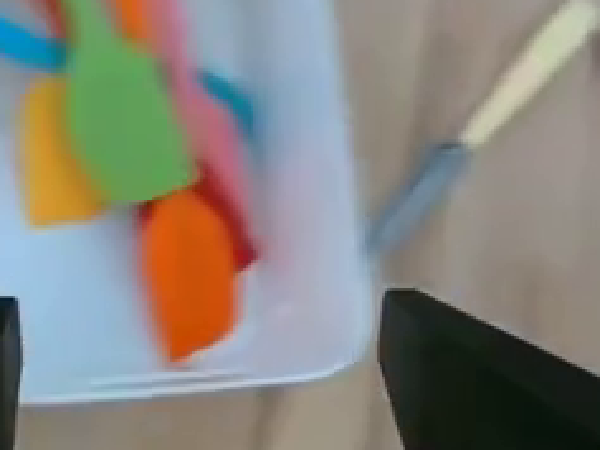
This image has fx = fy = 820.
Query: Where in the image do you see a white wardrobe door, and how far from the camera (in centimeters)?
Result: This photo doesn't show any white wardrobe door.
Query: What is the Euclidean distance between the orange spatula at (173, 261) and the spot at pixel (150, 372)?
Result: 4.7 centimeters
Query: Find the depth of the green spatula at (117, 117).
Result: 29.2 centimeters
